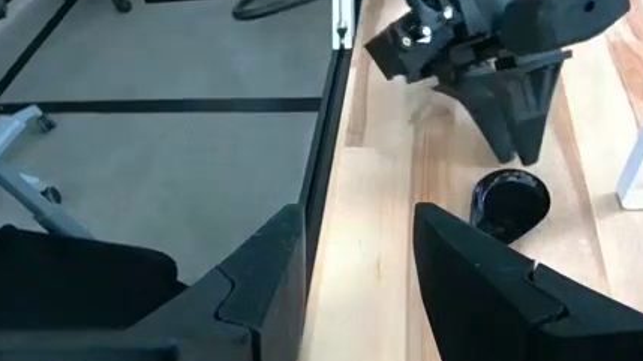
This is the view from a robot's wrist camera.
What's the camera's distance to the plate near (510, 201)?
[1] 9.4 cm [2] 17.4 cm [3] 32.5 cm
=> 3
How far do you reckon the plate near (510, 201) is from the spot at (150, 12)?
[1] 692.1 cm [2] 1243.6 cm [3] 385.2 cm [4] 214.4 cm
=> 4
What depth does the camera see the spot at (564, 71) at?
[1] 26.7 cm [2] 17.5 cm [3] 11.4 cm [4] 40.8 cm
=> 4
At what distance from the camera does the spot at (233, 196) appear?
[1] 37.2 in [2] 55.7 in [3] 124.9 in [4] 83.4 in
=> 2
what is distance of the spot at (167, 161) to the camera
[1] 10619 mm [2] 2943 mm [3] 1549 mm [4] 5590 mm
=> 3
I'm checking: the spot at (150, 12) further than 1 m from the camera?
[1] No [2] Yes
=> 2
